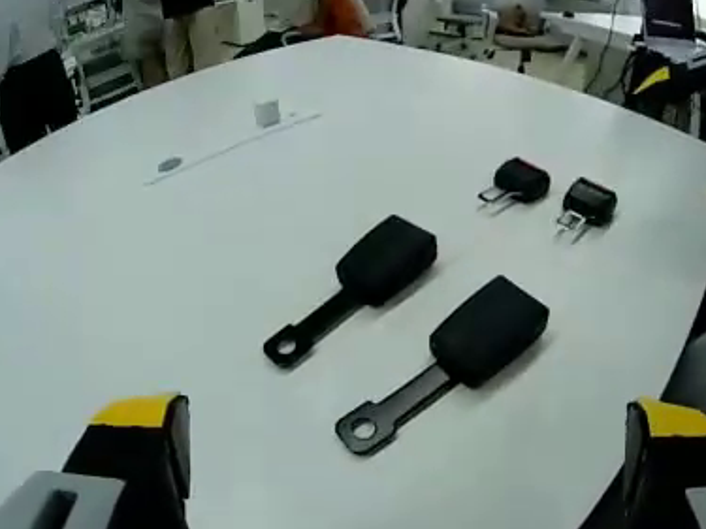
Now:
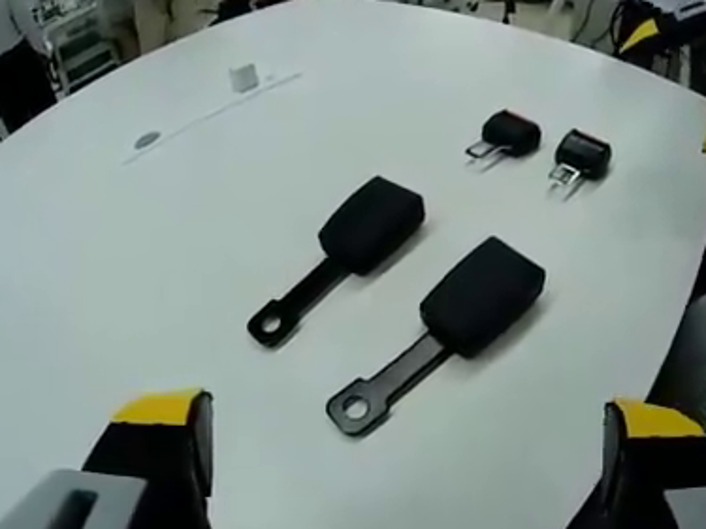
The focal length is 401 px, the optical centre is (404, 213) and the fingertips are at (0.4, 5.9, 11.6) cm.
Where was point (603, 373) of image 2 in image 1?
[602, 407]
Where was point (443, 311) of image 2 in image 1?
[451, 343]
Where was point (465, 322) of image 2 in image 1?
[472, 354]
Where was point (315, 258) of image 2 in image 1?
[331, 289]
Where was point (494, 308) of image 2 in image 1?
[499, 342]
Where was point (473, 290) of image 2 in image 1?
[480, 325]
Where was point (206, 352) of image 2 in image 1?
[218, 369]
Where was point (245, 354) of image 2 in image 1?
[260, 373]
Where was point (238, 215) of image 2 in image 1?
[257, 243]
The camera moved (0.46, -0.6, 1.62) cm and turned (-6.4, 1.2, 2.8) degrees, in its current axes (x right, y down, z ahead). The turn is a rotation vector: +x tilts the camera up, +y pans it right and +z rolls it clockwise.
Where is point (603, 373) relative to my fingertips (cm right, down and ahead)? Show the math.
In image 1: (602, 407)
Lens distortion: too large to triangulate
Depth by eye ≈ 21.5 cm
Right of the camera ≈ 12.5 cm
Down from the camera ≈ 10.1 cm
Offset = (right, down, depth) - fingertips = (12.5, 10.1, 21.5) - (0.4, 5.9, 11.6) = (12.1, 4.2, 9.9) cm
Between the fingers? no
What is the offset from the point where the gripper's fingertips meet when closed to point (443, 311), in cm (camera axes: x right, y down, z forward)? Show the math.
In image 1: (451, 343)
Lens distortion: too large to triangulate
Depth by eye ≈ 23.6 cm
Right of the camera = (x - centre x) · depth / focal length = (443 - 404) · 23.6 / 401 = 2.3 cm
Down from the camera = (y - centre y) · depth / focal length = (311 - 213) · 23.6 / 401 = 5.8 cm
Offset = (right, down, depth) - fingertips = (2.3, 5.8, 23.6) - (0.4, 5.9, 11.6) = (1.9, -0.1, 12.0) cm
Between the fingers? no
